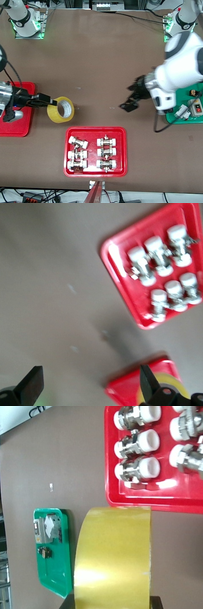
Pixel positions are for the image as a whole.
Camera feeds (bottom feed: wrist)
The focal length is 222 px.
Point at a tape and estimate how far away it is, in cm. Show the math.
Pixel: (114, 567)
Endpoints: (74, 574), (150, 574)
Size in pixels = 150 - 74 = 76 px
Physical size ≈ 4.9 cm
Depth = focal length × physical size / size in pixels = 222 × 4.9 / 76 = 14.3 cm
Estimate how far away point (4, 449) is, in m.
1.233
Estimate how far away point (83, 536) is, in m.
0.154
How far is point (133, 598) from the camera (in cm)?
13.6
